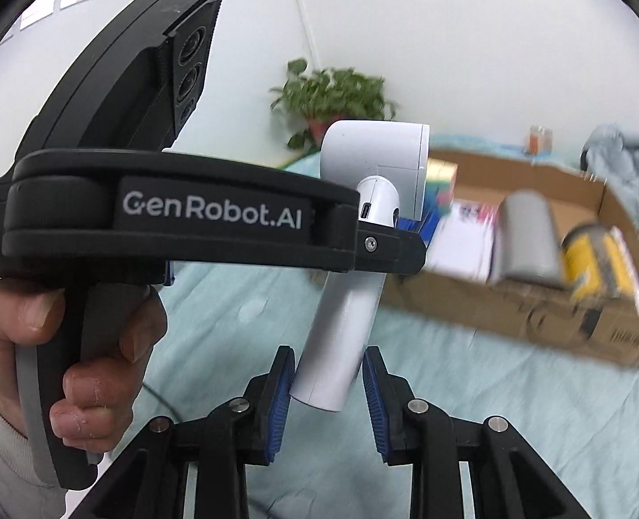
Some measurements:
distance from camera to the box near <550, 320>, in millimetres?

181 millimetres

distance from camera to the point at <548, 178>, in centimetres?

35.4 centimetres

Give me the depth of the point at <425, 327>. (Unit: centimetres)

25.0 centimetres

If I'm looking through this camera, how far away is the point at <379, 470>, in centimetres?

15.1 centimetres

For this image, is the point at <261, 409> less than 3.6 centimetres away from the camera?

nope

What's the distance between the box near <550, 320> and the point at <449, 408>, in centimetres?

12.9 centimetres

